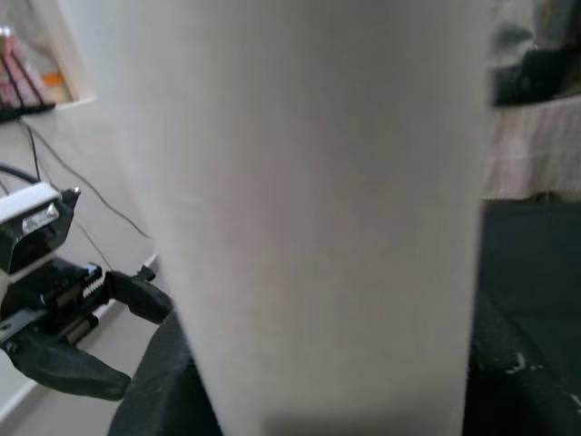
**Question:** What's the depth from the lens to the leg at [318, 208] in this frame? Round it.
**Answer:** That's 5 centimeters.

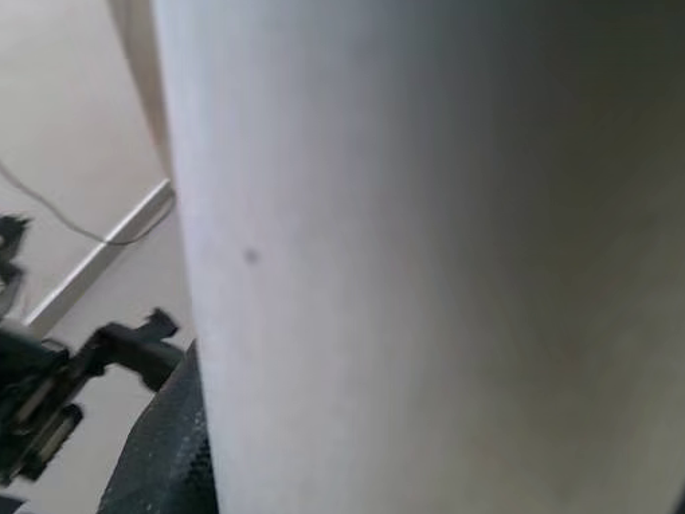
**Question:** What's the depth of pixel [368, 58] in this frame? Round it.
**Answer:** That's 4 centimeters.

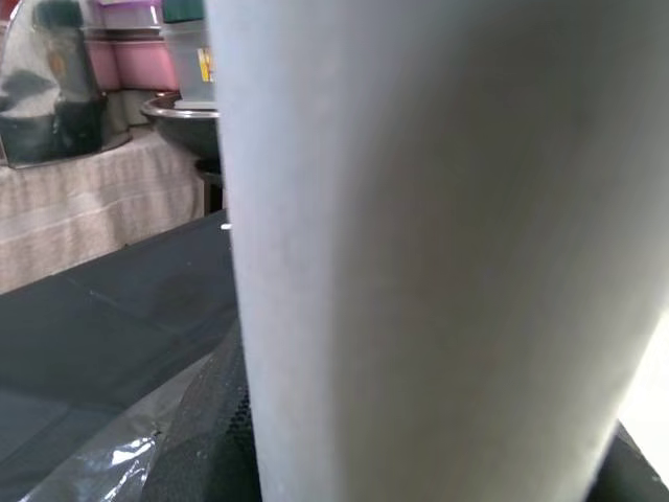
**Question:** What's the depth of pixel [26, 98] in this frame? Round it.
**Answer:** That's 70 centimeters.

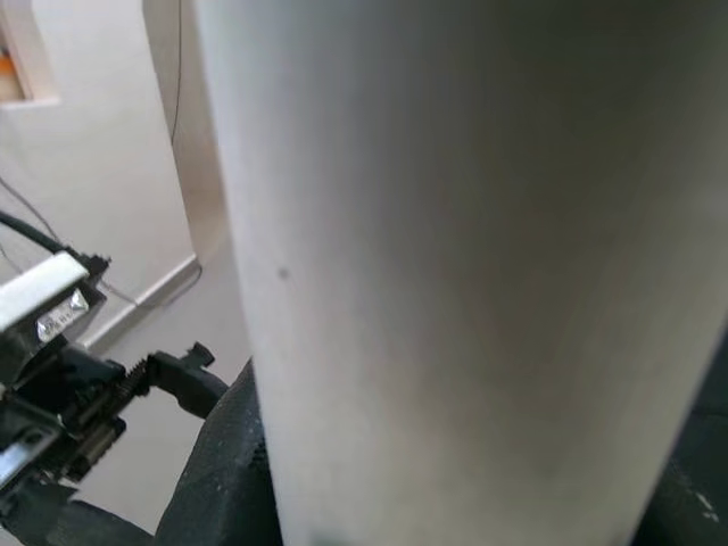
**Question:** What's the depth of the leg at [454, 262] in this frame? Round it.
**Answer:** That's 4 centimeters.

